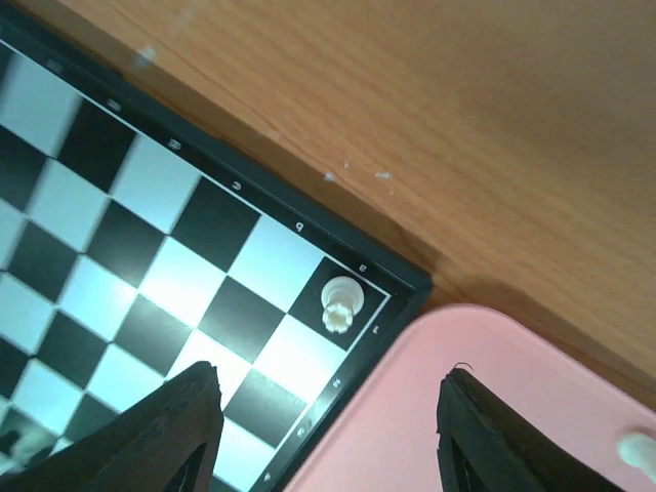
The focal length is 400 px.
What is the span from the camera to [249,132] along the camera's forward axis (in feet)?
0.596

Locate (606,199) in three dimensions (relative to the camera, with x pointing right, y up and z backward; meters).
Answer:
(0.117, 0.019, -0.167)

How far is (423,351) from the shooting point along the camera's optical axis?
0.186 metres

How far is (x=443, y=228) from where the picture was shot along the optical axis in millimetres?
178

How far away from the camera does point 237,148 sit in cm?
18.3

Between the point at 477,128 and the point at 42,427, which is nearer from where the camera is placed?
the point at 477,128

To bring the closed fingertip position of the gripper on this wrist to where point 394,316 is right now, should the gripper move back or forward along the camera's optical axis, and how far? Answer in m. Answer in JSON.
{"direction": "forward", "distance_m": 0.077}

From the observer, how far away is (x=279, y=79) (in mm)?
176

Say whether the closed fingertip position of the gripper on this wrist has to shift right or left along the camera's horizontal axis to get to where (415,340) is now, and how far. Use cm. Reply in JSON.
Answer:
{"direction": "right", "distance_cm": 3.8}

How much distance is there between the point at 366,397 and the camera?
0.626 feet

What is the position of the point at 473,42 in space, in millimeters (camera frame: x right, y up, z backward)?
(59, 83, -163)

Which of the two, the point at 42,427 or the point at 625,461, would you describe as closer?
the point at 625,461

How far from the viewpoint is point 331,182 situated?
0.594ft

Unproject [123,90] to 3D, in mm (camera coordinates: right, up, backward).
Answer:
(-87, 66, -169)

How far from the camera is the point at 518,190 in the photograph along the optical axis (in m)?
0.171

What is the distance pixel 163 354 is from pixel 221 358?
29 mm

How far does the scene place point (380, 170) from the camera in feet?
0.582

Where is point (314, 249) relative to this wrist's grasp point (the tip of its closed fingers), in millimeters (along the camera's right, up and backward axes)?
(-7, 32, -75)

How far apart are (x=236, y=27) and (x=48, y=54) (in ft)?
0.264

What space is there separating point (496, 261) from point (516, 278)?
0.012m

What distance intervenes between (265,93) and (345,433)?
0.543ft

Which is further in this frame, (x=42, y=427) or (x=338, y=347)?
(x=42, y=427)

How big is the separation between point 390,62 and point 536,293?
0.393ft

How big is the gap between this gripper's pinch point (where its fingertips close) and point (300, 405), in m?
0.100

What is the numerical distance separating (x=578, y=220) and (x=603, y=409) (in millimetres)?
88
